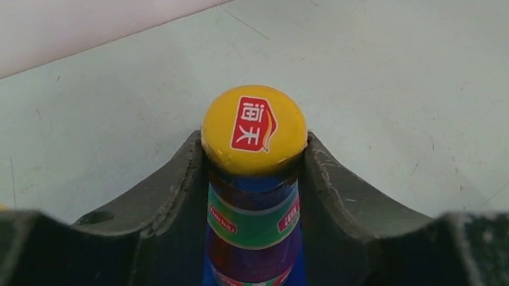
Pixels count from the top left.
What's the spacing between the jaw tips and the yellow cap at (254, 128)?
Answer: ~1.2 in
